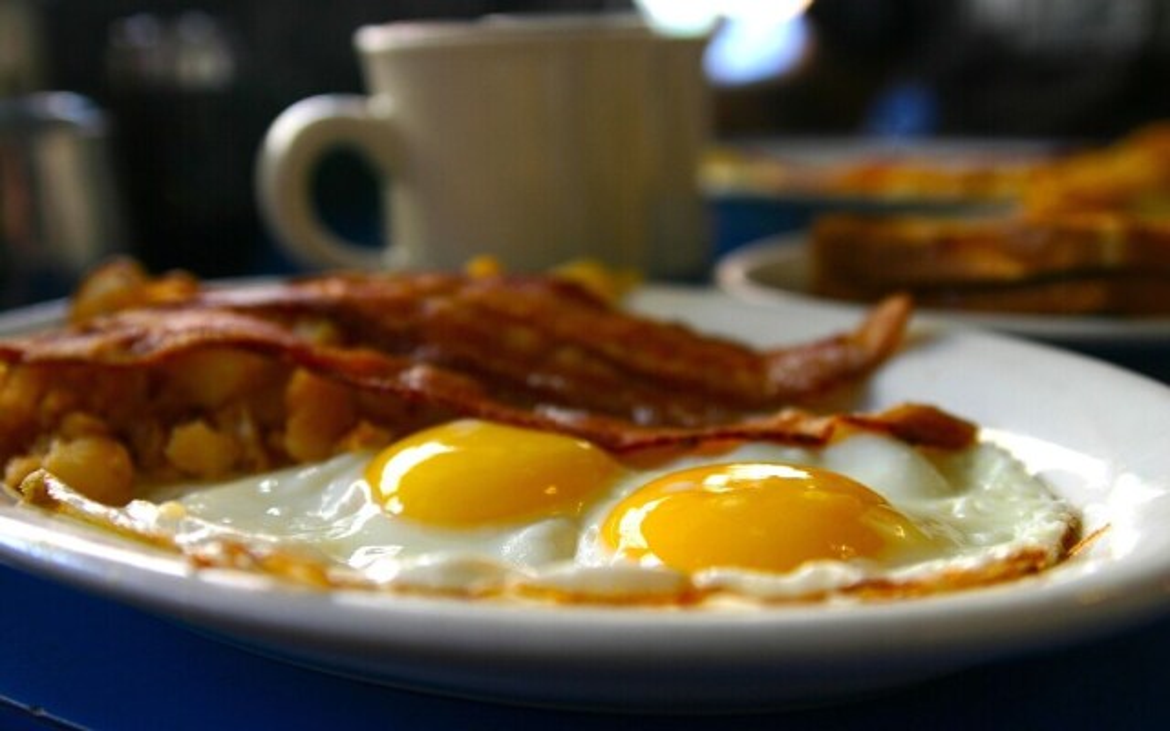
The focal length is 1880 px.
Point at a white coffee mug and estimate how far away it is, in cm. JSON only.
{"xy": [510, 148], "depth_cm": 45.5}
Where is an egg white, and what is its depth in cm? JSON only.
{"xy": [574, 543], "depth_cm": 29.1}
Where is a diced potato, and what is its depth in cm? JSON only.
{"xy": [216, 377], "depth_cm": 32.7}
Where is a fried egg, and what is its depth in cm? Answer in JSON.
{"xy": [631, 516], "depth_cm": 28.8}
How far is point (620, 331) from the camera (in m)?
0.35
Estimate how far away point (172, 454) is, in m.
0.32
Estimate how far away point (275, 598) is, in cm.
24.1
